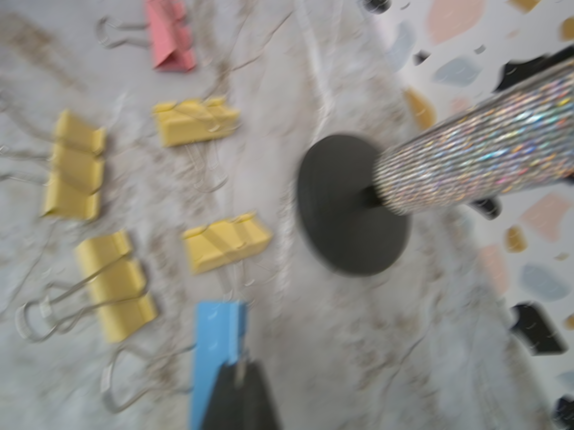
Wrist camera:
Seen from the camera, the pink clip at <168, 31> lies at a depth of 185 mm.
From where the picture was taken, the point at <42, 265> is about 140 mm away.
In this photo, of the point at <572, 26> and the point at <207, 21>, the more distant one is the point at <572, 26>.
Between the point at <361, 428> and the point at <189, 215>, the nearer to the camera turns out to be the point at <189, 215>.
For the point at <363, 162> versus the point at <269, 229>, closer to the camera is the point at <269, 229>.
